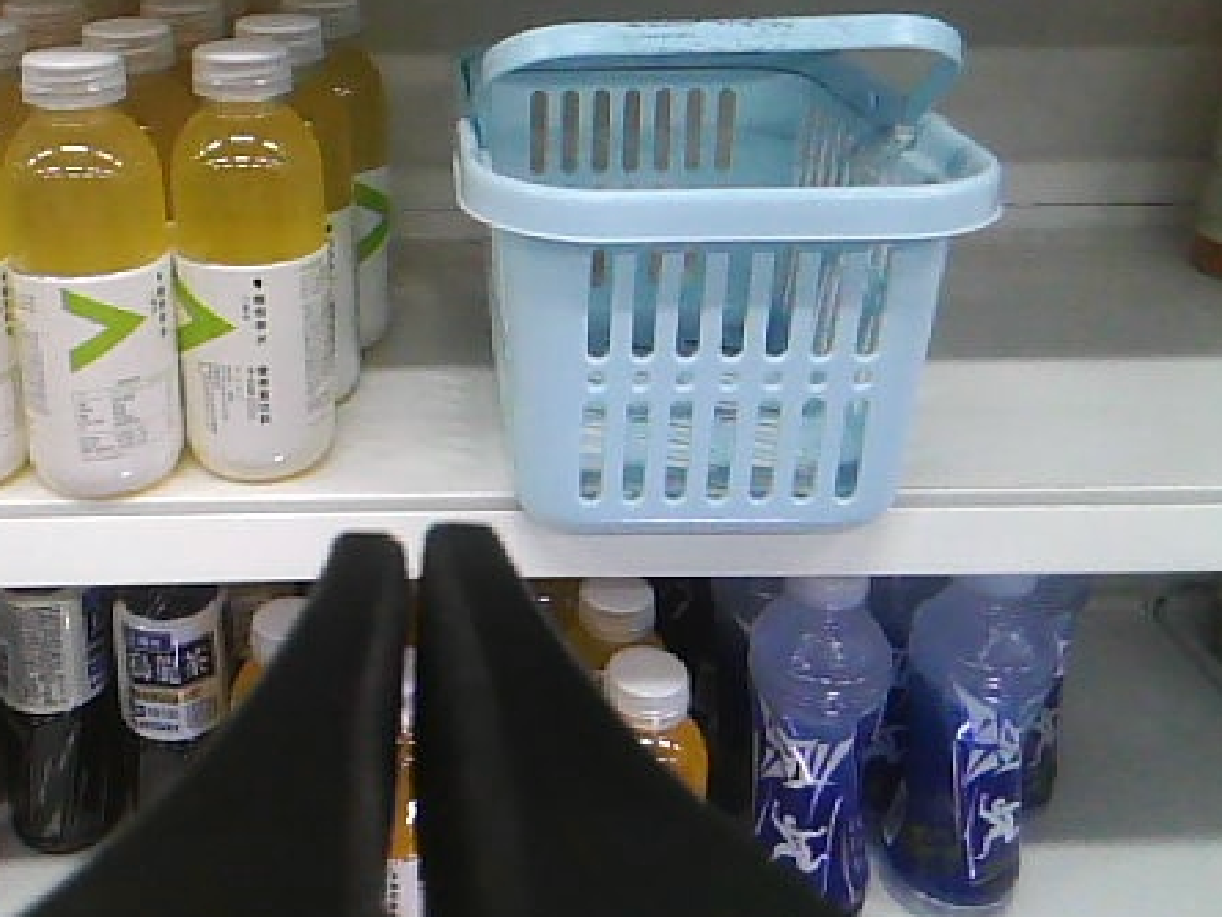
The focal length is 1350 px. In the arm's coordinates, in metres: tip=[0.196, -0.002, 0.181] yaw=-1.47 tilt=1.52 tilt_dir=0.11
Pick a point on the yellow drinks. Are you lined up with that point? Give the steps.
Yellow drinks: pixel (91, 253)
Going straight down, the gripper lands at: (410, 829)
Error right in the picture ≈ -0.119 m
Error up in the picture ≈ 0.394 m
Picture right, in the arm's axes = (cos(yaw), sin(yaw)) = (cos(-1.47), sin(-1.47)) = (0.101, -0.995)
Picture up, in the arm's axes = (-sin(yaw), cos(yaw)) = (0.995, 0.101)
Move = error right × picture right + error up × picture up = -0.119 × (0.101, -0.995) + 0.394 × (0.995, 0.101) = (0.380, 0.158) m
Goal = tip + move = (0.196, -0.002) + (0.380, 0.158) = (0.576, 0.156) m
Length of the move = √(0.380² + 0.158²) = 0.412 m
Lined up (within 0.02 m)? 0.412 ≥ 0.02, so no
